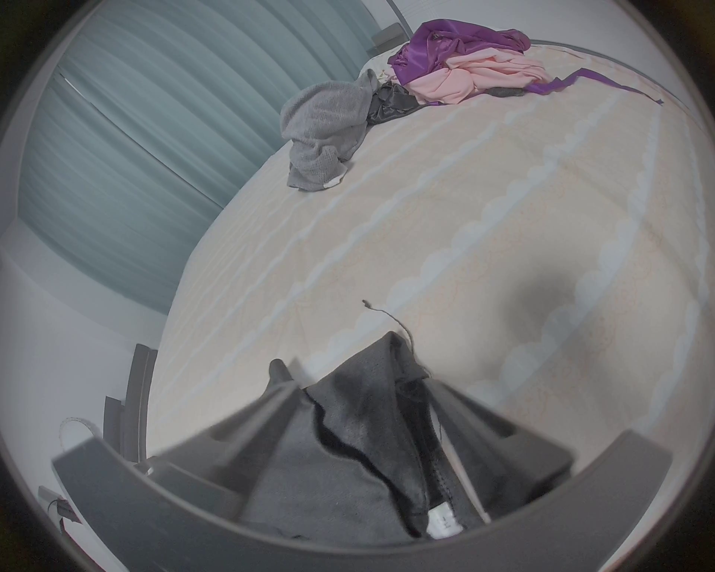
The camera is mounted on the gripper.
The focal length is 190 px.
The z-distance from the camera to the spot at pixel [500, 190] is 11 cm.
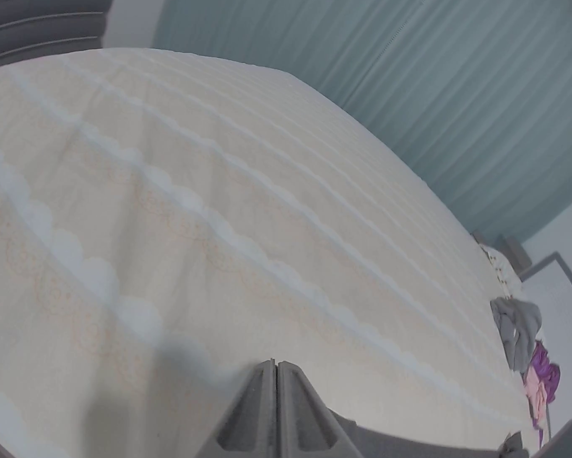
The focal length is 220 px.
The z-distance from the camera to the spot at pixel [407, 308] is 20 cm.
